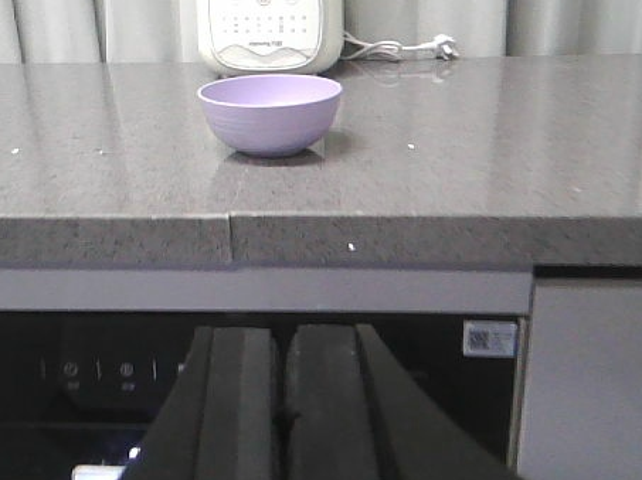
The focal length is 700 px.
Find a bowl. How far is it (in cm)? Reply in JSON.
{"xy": [265, 115], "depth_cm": 59.6}
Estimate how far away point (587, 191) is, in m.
0.548
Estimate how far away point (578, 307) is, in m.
0.540
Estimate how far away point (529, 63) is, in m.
1.040
